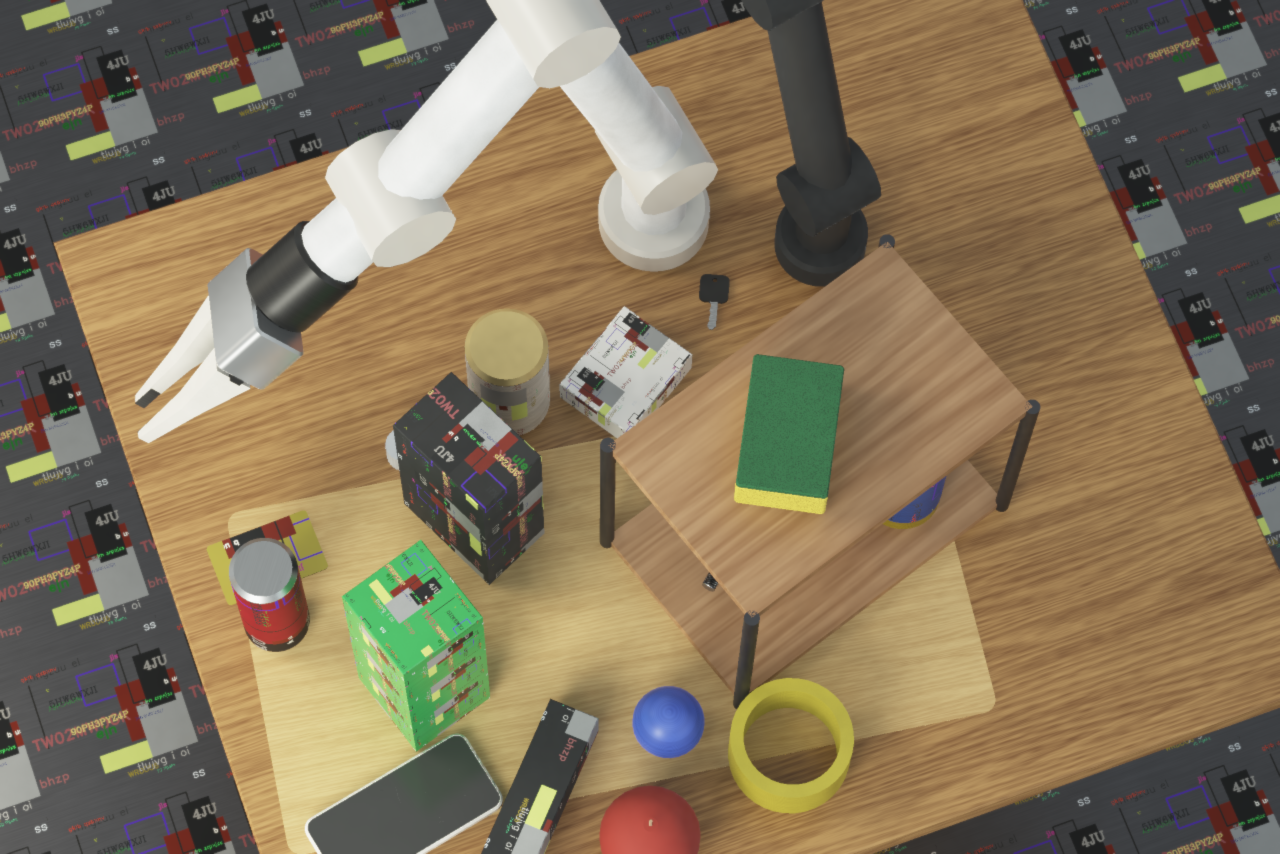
1. The sponge @ (x=789, y=434) — how wide is it in reality?
A: 0.4 feet
B: 0.6 feet
C: 1.0 feet
D: 0.2 feet
D
2. Sanity check: how long is the sponge @ (x=789, y=434) really?
A: 0.6 feet
B: 0.1 feet
C: 0.4 feet
D: 0.2 feet
C
3. The roll of tape @ (x=804, y=701) width?
A: 0.1 feet
B: 0.3 feet
C: 0.7 feet
B
4. distance from the sponge @ (x=789, y=434) to the roll of tape @ (x=804, y=701)?
A: 0.9 feet
B: 1.7 feet
A
